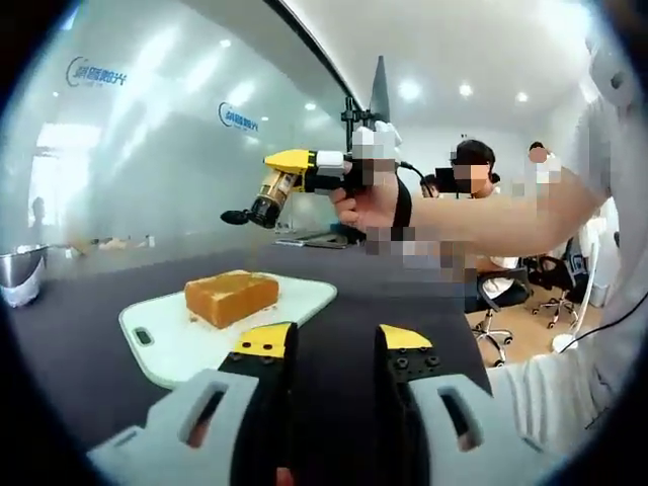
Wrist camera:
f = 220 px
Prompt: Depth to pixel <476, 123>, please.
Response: 242.2 centimetres

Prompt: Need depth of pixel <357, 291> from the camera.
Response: 32.8 centimetres

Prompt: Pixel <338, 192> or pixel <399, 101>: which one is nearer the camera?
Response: Pixel <338, 192>

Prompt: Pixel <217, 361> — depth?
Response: 13.1 centimetres

